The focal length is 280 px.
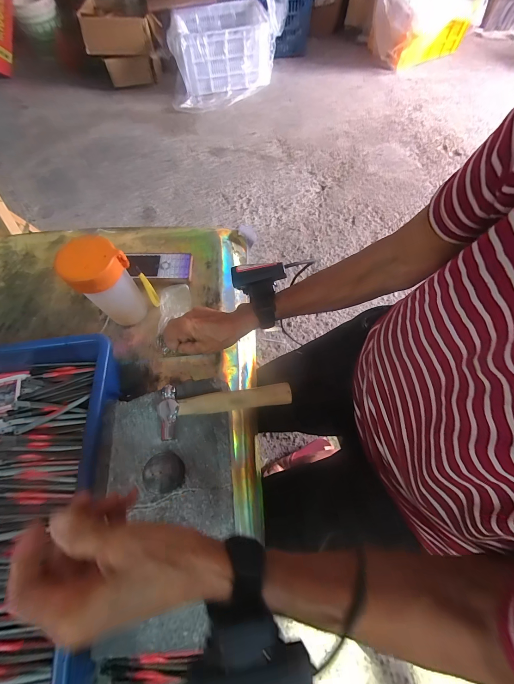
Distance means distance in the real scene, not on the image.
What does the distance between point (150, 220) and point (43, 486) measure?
1.208 m

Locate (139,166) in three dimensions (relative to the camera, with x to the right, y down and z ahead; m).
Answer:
(-0.598, -0.895, 1.403)

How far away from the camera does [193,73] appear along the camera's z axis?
1.485 m

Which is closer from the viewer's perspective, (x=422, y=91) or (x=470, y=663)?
(x=470, y=663)

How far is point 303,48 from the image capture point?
1751 millimetres

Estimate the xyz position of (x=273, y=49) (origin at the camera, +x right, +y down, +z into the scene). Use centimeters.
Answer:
(9.8, -169.2, 159.0)

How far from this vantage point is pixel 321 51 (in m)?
1.750

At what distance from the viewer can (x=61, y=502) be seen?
0.999 feet

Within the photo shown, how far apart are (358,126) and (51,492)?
6.395 feet

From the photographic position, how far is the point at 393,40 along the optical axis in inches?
59.88

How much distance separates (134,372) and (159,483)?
0.177 meters

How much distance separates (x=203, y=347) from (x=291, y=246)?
935 millimetres

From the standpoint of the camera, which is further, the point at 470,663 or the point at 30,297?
the point at 30,297

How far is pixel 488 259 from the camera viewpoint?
184 mm

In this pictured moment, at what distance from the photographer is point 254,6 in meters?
1.548

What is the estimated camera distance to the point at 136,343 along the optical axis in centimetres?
42.5

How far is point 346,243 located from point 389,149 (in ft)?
2.188

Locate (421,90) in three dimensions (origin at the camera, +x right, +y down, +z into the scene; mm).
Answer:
(936, -1429, 1562)

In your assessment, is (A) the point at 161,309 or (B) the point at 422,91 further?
(B) the point at 422,91

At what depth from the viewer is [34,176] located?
53.54 inches

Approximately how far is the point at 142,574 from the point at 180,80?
2372mm

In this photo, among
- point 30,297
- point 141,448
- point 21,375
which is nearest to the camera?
point 141,448

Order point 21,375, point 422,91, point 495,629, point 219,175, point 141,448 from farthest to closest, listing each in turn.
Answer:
point 422,91, point 219,175, point 21,375, point 141,448, point 495,629
